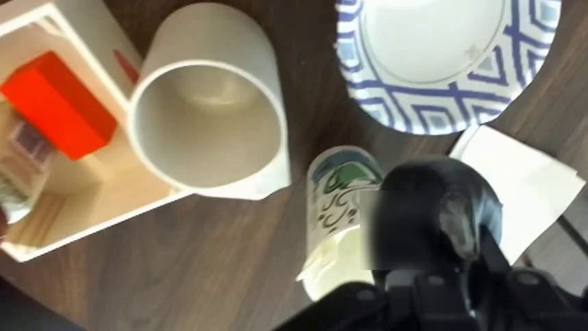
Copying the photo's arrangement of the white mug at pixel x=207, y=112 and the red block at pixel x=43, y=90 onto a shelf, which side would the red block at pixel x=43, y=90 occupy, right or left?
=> left
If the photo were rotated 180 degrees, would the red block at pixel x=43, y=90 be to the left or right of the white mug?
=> right
